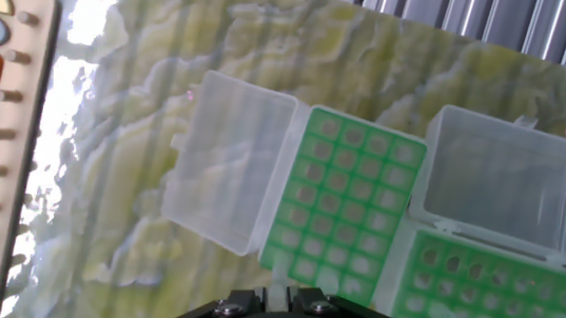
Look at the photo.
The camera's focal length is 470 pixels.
Q: I wonder if the spot at pixel column 166, row 275 is further away from the camera than the spot at pixel column 462, row 266. (yes/no)
A: yes
Q: From this vantage point, how far off is the spot at pixel column 274, row 194, in cm? Reply in plain English.
A: That's 46.3 centimetres.
Q: Okay, the spot at pixel column 443, row 142 versus the spot at pixel column 560, row 287: which one's closer to the camera? Reply in plain English.
A: The spot at pixel column 560, row 287.
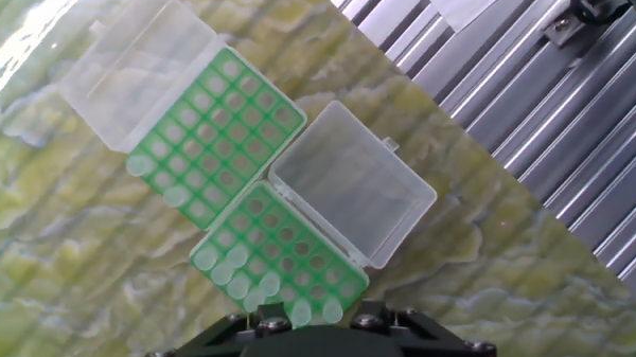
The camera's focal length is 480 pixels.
Q: I wonder if the spot at pixel column 333, row 191 is further away from the camera than the spot at pixel column 269, row 86. (yes/no)
A: yes
Q: From this vantage point, how far off is the spot at pixel column 400, row 108, in cm? Reply in plain English.
A: That's 51.0 centimetres.
Q: Okay, the spot at pixel column 332, row 27 versus the spot at pixel column 234, row 253: which one's closer to the camera? Reply in plain English.
A: The spot at pixel column 234, row 253.
